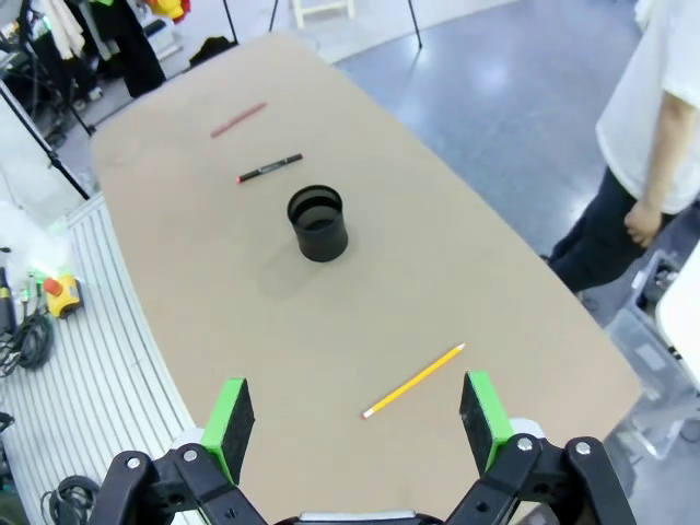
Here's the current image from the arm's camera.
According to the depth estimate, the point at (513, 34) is 2.347 metres from the camera.
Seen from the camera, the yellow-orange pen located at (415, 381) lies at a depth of 0.542 metres.
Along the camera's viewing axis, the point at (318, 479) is 0.498 metres out.
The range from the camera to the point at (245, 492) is 0.495 metres.
